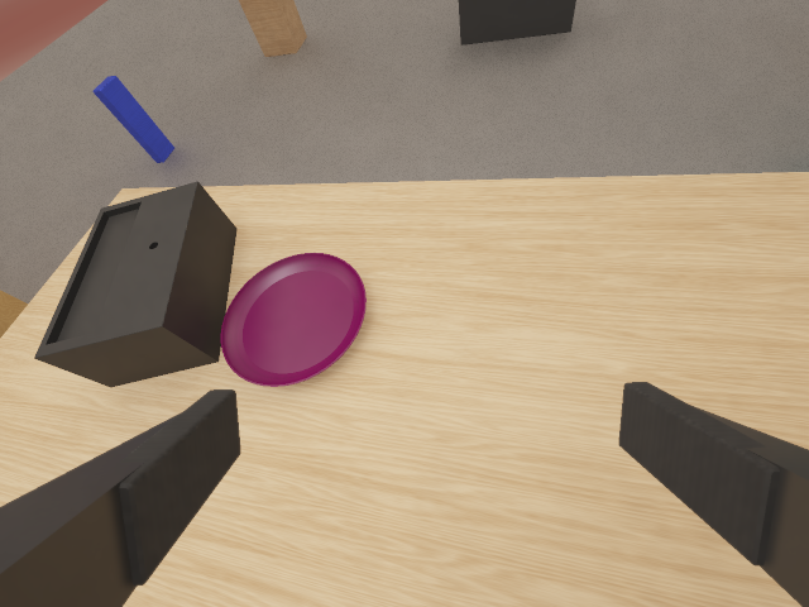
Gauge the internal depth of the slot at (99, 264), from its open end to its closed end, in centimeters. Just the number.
0.8

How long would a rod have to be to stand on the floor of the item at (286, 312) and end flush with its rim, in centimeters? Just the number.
1.1

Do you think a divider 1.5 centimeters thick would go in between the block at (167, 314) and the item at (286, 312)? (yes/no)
No

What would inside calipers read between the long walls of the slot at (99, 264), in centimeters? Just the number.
4.7

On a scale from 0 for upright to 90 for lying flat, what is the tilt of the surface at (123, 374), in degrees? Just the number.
0

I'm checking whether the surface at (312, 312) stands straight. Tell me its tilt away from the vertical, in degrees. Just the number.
90

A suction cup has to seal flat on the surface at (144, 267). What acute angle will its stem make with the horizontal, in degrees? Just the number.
90

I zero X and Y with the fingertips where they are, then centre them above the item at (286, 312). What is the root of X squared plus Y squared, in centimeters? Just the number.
22.2

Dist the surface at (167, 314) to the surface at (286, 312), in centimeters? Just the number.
10.4

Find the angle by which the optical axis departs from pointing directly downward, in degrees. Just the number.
34

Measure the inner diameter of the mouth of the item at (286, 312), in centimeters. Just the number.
14.9

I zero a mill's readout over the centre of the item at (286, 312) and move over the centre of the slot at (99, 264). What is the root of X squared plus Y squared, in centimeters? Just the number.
18.7

